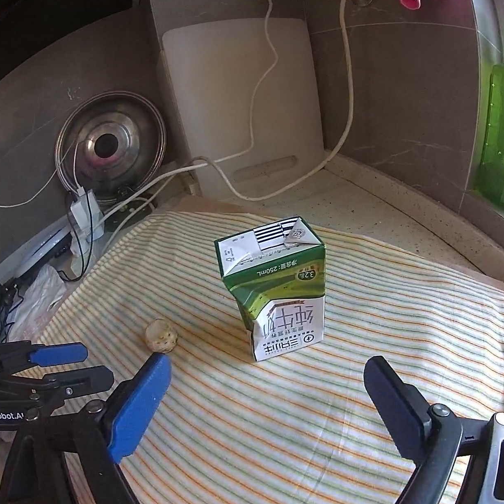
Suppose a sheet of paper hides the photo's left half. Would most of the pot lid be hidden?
Yes.

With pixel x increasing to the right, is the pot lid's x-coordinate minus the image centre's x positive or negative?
Negative.

